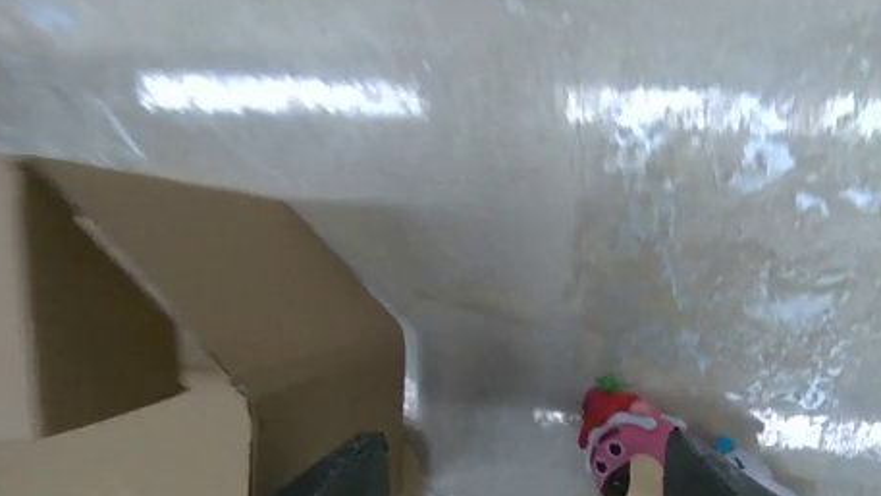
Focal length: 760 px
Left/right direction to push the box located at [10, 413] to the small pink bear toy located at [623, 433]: right.
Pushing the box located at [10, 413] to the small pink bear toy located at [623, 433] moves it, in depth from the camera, farther
